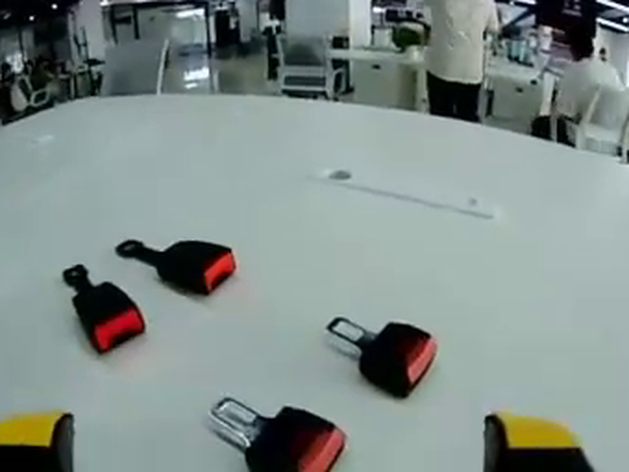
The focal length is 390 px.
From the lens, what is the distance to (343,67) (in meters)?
3.415

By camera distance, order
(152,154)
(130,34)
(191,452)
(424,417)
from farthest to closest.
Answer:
1. (130,34)
2. (152,154)
3. (424,417)
4. (191,452)

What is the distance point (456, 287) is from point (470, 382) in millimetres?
124

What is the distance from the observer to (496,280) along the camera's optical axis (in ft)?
1.299

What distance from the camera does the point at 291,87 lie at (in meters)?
3.151

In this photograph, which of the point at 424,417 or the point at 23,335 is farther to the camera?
the point at 23,335

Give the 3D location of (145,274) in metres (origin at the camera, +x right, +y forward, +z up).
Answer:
(-0.179, 0.386, -0.041)

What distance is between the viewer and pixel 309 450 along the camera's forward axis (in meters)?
0.202

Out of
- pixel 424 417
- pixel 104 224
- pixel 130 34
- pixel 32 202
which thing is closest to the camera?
pixel 424 417

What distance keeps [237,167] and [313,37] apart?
2.810 m

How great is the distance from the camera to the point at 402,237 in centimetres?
46.6

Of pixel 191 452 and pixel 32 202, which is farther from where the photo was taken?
pixel 32 202

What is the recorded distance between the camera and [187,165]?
2.232 feet

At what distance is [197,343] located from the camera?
0.307 metres

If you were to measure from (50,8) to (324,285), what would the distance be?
23.651ft

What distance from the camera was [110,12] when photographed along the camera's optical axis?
5.124 m

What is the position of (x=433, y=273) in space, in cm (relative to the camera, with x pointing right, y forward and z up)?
(12.9, 40.6, -3.9)

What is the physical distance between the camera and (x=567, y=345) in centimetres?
30.7

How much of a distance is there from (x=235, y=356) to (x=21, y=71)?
6523 mm

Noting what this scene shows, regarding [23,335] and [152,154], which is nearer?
[23,335]

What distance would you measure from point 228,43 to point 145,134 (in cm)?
560.1

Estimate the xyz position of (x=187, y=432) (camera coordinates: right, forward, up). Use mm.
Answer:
(-83, 232, -134)
